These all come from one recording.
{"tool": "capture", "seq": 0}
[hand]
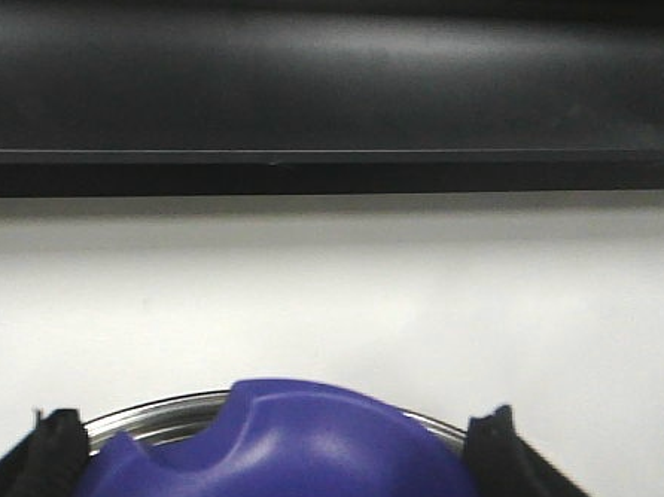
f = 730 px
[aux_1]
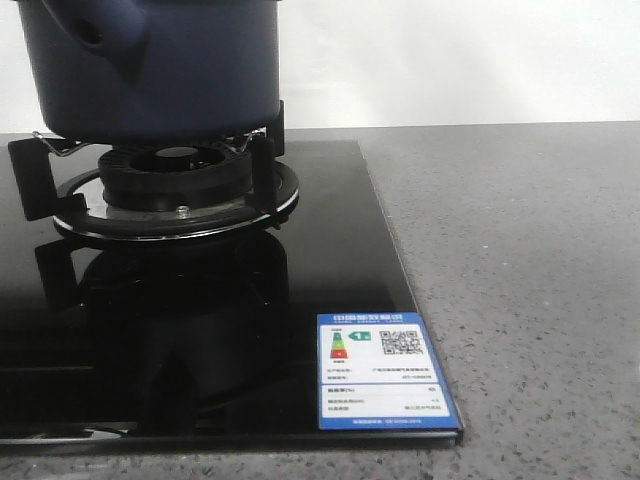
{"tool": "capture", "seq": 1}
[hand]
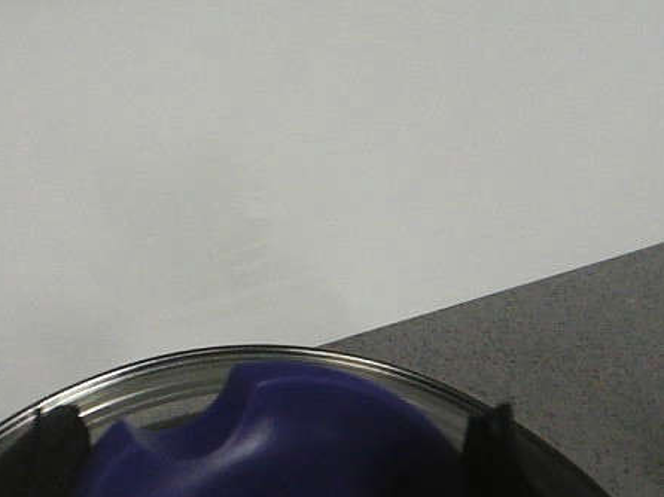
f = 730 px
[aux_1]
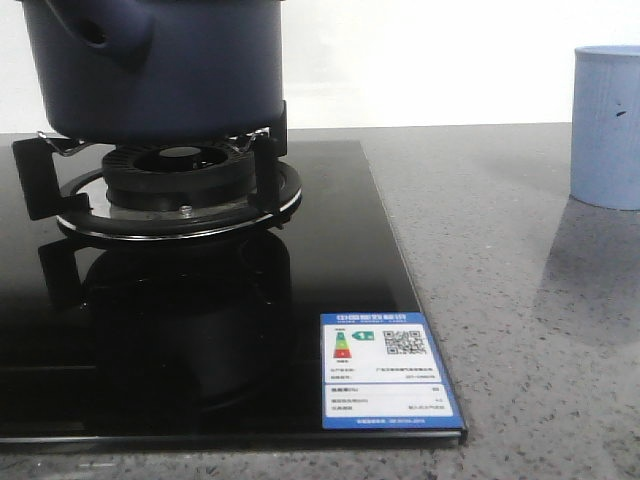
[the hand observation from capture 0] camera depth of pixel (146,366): 42.3 cm
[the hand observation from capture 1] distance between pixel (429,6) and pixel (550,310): 21.7 cm
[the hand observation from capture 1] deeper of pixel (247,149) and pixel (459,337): pixel (459,337)
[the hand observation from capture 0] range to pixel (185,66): 35.3 cm
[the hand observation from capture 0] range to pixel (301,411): 12.2 cm
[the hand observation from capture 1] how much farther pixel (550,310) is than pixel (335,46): 11.7 cm
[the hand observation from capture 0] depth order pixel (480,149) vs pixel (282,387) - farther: pixel (480,149)
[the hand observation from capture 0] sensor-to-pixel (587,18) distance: 41.5 cm
